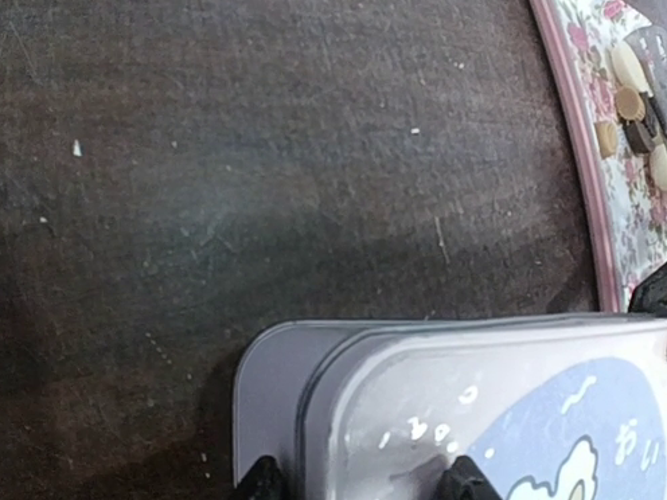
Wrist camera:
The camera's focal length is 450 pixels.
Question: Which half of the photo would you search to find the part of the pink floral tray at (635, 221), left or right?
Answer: right

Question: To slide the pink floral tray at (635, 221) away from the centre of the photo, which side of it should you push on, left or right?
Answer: left

